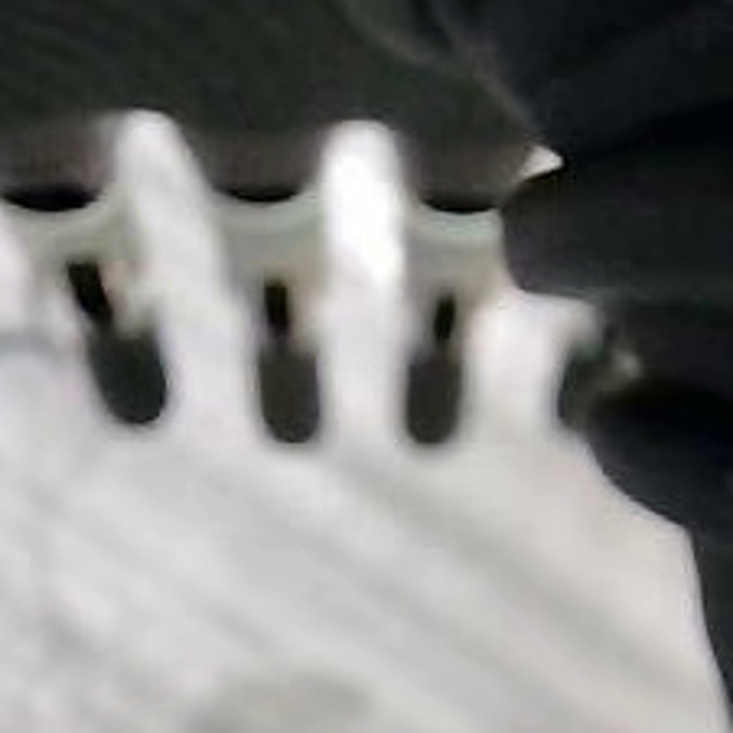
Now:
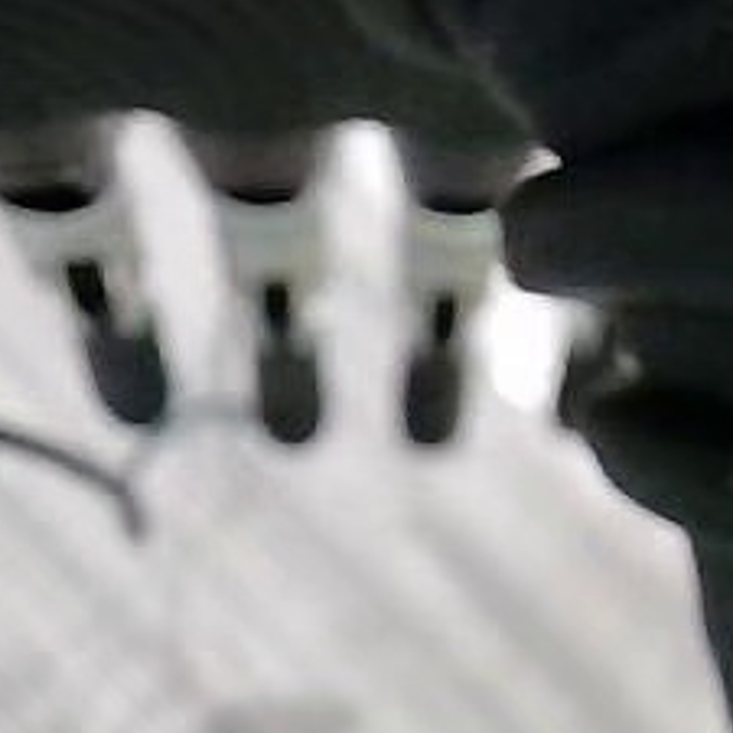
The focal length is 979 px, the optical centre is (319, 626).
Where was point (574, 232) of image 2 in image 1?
on the gripper
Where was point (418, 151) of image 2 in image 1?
on the gripper
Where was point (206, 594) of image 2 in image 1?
[79, 543]
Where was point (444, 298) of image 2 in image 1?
on the gripper
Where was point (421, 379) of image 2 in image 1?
on the gripper
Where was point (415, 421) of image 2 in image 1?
on the gripper
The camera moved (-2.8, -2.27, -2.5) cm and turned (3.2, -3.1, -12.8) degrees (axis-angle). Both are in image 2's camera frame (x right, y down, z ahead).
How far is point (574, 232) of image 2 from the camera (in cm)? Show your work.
Same point in image 1: it moves with the camera, so can't triangulate
Estimated depth ≈ 6.9 cm
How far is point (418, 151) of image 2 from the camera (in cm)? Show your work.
Same point in image 1: it moves with the camera, so can't triangulate
Estimated depth ≈ 11.8 cm
